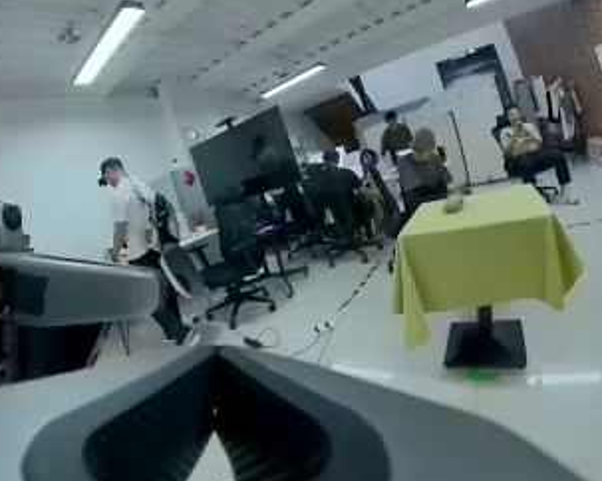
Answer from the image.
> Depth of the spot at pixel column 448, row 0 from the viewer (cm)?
343.5 centimetres
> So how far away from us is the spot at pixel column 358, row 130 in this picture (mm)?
6068 millimetres
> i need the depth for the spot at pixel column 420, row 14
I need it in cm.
368.6 centimetres
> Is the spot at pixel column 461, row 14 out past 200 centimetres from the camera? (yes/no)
Yes
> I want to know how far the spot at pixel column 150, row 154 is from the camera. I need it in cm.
344.5 centimetres
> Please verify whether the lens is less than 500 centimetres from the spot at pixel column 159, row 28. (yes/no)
Yes
